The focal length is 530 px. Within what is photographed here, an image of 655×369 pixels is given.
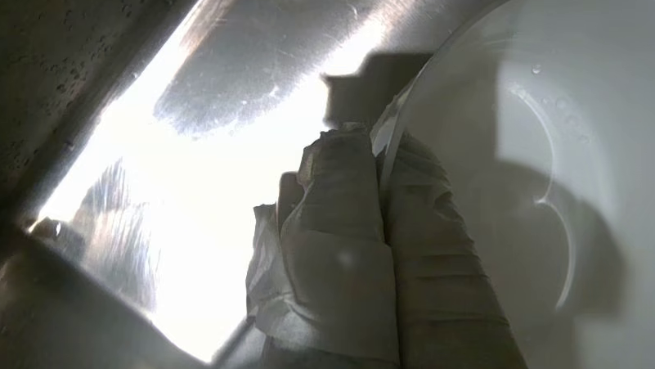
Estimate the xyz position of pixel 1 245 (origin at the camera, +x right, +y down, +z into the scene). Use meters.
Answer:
(-0.164, 0.031, 0.261)

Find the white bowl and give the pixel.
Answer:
(616, 208)

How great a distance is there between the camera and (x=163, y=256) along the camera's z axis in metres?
0.277

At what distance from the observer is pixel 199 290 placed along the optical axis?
0.281 meters

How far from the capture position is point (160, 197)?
10.86 inches

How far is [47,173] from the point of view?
26.4cm

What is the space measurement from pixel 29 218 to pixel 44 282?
0.111 feet

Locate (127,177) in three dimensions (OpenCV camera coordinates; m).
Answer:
(-0.106, -0.004, 0.279)

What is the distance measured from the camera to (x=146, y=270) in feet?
0.910

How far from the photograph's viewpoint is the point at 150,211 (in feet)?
0.907

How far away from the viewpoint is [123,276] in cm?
27.5

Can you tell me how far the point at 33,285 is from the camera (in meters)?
0.266
